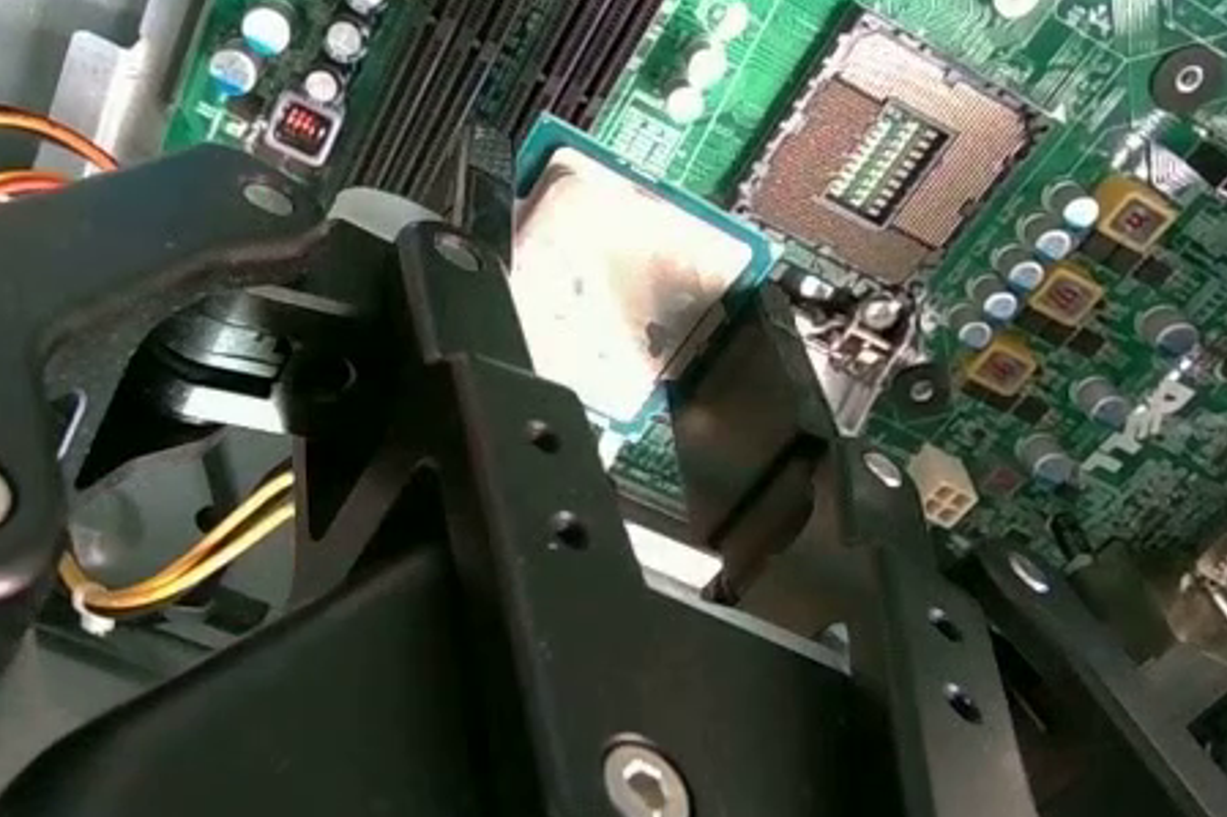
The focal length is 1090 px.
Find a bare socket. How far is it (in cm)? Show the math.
Location: (897, 146)
Endpoints: (831, 252), (948, 64)
Size in the image = sqrt((948 - 831)^2 + (252 - 64)^2) = 221 px
Actual size ≈ 3.9 cm
Depth = focal length * actual size / size in the image = 1090 * 3.9 / 221 = 19.2 cm
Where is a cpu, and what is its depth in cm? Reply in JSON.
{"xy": [610, 280], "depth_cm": 14.6}
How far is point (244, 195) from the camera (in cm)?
10.6
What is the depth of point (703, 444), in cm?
14.4
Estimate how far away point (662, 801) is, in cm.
6.3
